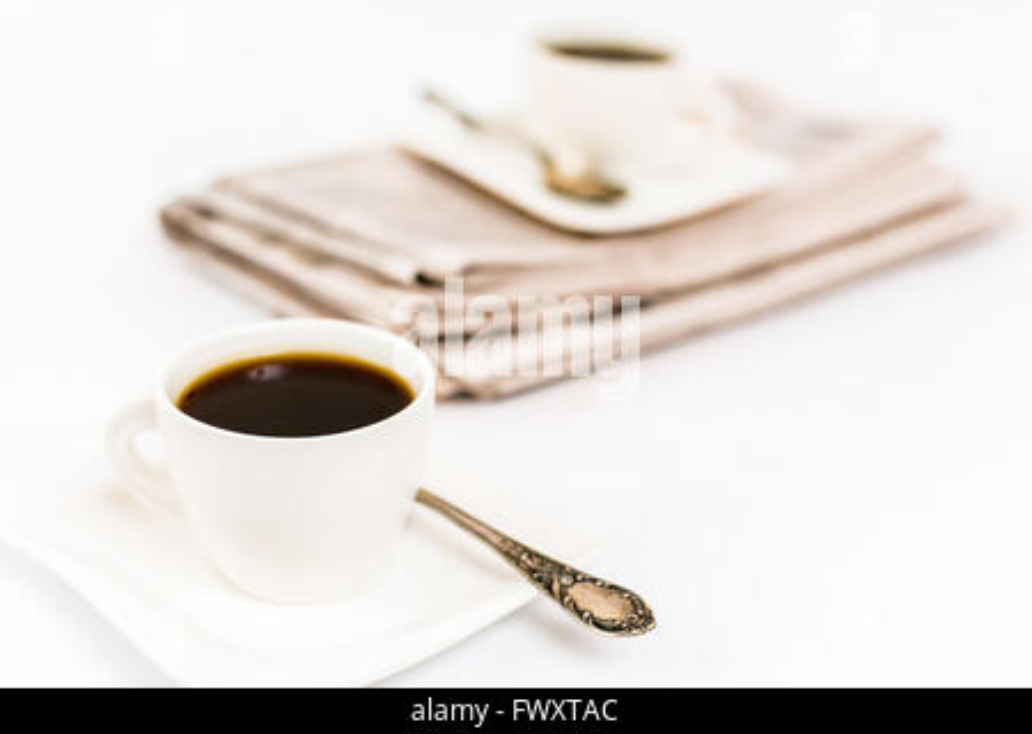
I'm curious how wide the white coffee cup near [285, 480] is. Give it in cm. Reply in plain English.
Answer:
Around 7.9cm, I'd say.
I'm curious how wide the coffee cup handle near [136, 464] is. Give it in cm. Reply in plain English.
Answer:
Around 1.5cm, I'd say.
longest dimension the coffee cup handle near [136, 464]
Give it in cm. Reply in plain English.
Answer:
Around 3.0cm long.
Estimate depth: the coffee cup handle near [136, 464]. Give it in cm. Reply in plain English.
Answer:
48.5cm from the camera.
